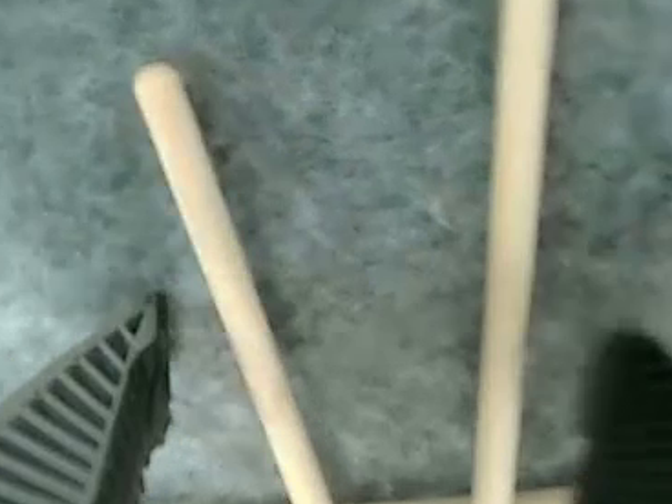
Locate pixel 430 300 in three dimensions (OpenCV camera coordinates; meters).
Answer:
(0.013, 0.007, 0.122)

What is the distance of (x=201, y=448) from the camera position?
130mm

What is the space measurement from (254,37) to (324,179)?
0.071 ft

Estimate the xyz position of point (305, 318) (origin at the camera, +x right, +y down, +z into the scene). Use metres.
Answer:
(-0.004, 0.010, 0.121)

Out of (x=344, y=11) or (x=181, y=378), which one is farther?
(x=181, y=378)

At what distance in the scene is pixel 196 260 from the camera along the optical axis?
11.4cm

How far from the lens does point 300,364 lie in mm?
125

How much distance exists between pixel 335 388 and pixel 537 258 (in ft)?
0.116

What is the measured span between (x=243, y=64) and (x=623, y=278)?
0.063 m

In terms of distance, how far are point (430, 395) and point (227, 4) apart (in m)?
0.067

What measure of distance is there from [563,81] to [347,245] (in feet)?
0.115

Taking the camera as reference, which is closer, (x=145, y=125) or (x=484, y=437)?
(x=145, y=125)

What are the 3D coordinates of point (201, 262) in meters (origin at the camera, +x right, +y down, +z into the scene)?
(-0.018, 0.001, 0.112)

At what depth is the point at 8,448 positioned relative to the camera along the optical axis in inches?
3.64

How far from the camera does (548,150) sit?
113 millimetres

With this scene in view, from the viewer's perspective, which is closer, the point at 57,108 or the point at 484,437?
the point at 57,108

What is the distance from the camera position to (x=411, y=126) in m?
0.109

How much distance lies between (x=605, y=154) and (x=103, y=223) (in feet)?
0.223

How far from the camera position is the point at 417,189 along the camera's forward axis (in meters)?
0.113

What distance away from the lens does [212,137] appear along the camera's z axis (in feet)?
0.347

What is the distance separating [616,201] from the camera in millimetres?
118
